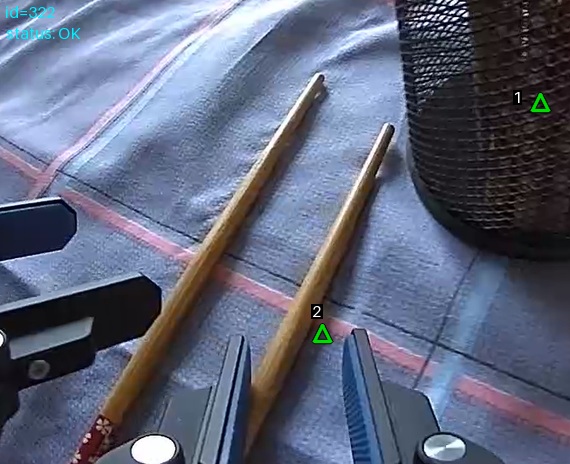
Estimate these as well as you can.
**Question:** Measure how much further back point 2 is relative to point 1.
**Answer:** By about 4.2cm.

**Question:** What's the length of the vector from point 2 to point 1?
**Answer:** About 8.0cm, straight-line.

